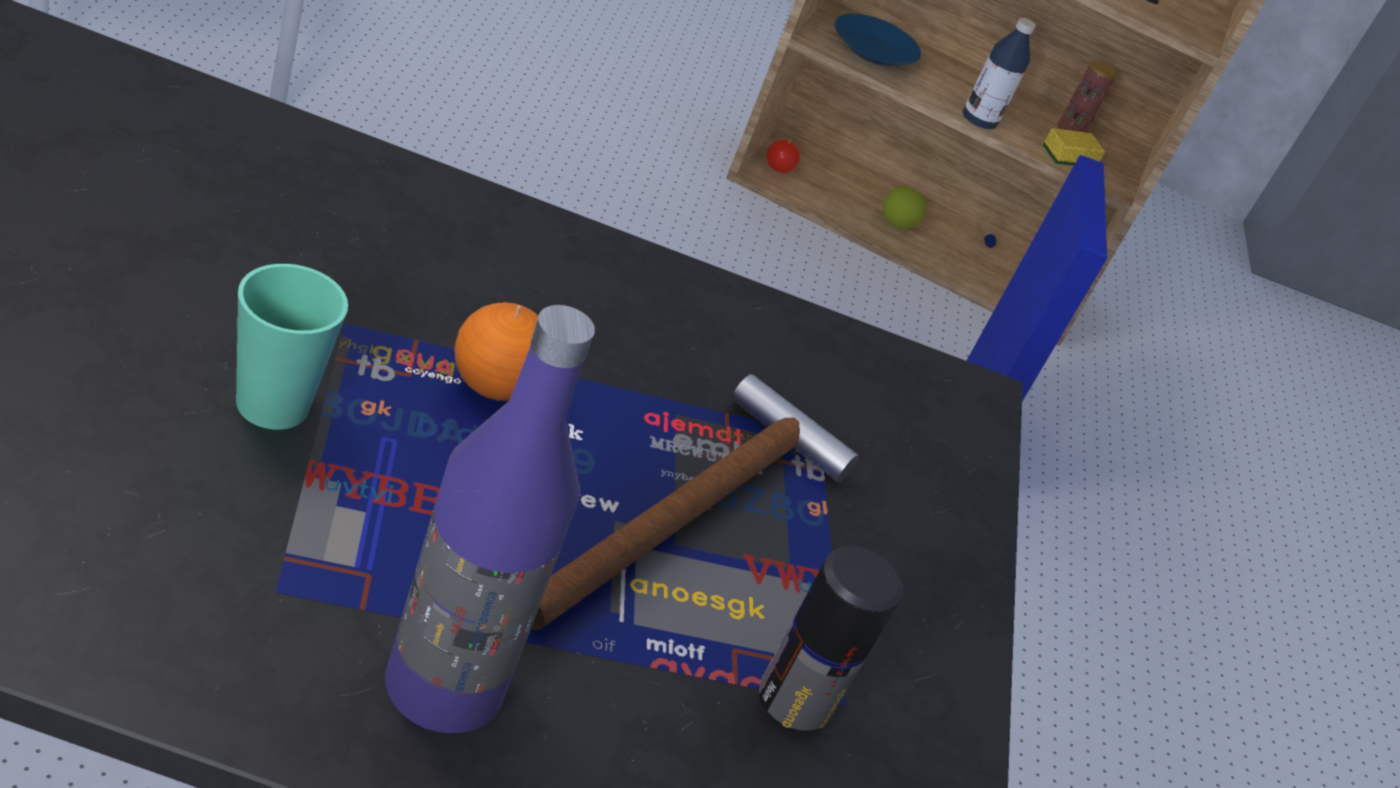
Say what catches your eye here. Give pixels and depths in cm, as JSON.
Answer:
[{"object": "cup", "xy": [281, 354], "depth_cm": 107.8}, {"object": "can", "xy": [829, 638], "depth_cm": 101.5}]

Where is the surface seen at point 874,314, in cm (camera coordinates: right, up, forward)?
(30.6, 13.9, 283.1)

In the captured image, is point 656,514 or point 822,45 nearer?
point 656,514

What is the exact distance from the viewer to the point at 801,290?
2.816 meters

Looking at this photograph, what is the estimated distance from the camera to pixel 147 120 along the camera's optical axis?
1350mm

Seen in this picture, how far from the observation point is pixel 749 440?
4.112 feet

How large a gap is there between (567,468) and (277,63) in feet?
6.423

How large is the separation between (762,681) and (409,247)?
491 millimetres

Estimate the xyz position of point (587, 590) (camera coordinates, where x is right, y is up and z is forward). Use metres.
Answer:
(-0.076, -0.133, 1.090)

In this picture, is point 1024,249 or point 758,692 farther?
point 1024,249

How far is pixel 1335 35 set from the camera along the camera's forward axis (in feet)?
10.717

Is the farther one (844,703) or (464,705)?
(844,703)

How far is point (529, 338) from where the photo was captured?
1.190m

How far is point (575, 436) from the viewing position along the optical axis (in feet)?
4.019

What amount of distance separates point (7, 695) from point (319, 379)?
302 mm

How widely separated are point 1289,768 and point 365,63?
193.7 centimetres

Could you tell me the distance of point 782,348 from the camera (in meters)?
1.391

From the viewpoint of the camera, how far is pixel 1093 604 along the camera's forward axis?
2.437m
